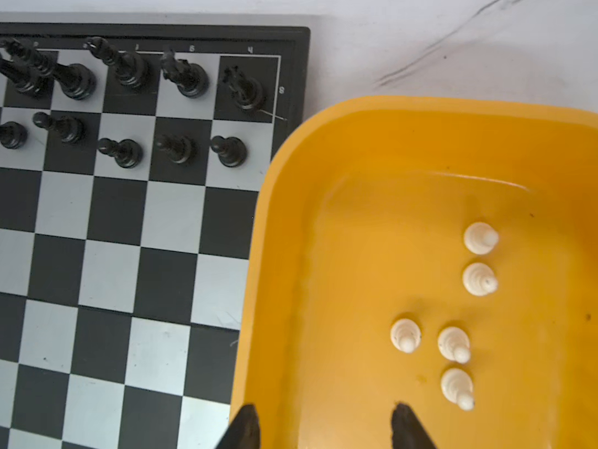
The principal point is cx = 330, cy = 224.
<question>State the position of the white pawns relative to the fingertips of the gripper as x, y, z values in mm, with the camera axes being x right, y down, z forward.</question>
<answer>(68, 10, 92)</answer>
